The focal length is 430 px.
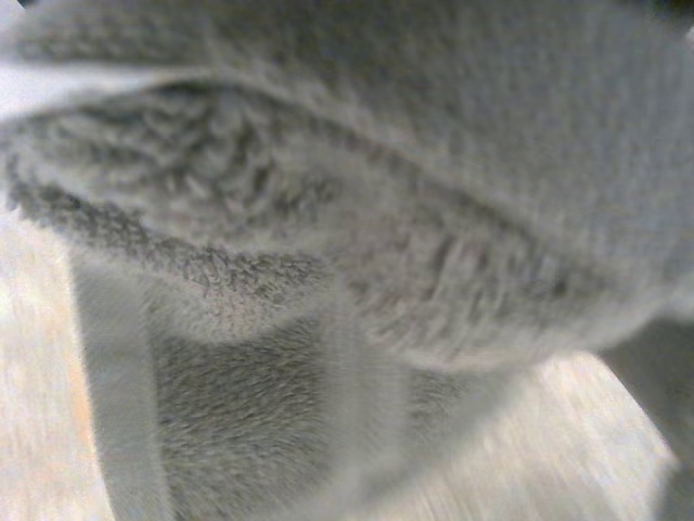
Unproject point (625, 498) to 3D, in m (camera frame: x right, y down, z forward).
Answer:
(0.359, 0.304, 0.547)

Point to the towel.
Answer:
(434,216)

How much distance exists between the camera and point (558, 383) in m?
0.600

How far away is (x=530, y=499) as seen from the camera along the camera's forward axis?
531mm

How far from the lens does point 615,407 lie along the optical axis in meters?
0.598

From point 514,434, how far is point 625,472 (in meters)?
0.156

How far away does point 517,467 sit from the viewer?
545 mm

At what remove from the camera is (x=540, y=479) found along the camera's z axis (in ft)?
1.779

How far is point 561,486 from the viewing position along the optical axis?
0.542 m

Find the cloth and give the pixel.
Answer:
(119, 390)

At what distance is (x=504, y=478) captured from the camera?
1.761 feet

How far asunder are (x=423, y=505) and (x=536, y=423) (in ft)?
0.624

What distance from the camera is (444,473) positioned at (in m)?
0.530

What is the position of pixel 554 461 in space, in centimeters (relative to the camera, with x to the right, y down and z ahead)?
(27.1, 26.0, 55.4)
